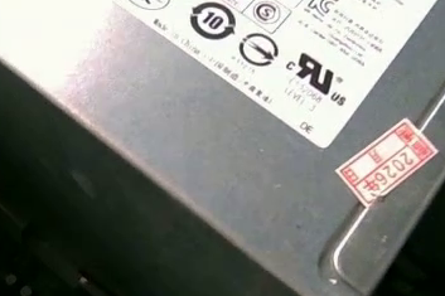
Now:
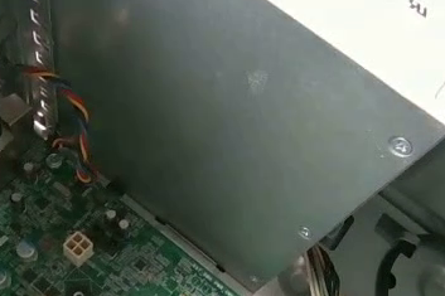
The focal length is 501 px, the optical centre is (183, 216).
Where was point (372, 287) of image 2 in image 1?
out of view
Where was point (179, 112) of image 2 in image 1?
[36, 186]
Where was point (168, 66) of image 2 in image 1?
out of view
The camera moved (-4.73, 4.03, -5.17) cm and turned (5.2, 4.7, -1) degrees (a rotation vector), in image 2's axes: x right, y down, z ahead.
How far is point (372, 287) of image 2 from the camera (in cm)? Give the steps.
In image 1: out of view, so can't triangulate
Estimated depth ≈ 26.4 cm
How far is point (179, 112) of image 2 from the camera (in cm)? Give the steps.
In image 1: (36, 186)
Lens distortion: small
With the camera's turn undone = (36, 186) rotated by (-5.2, -4.7, 1) degrees = (-9, 228)
Disparity in x = -9 - 179 = -188 px
Pixels from centre = -9 - 183 = -192 px
Depth = (focal length · move right - pixels from centre · move ahead) / disparity = (501 · (-4.73) - (-192) · (-5.17)) / (-188) = (-2369.73 - 992.64) / (-188) = -3362.37 / (-188) = 17.9 cm
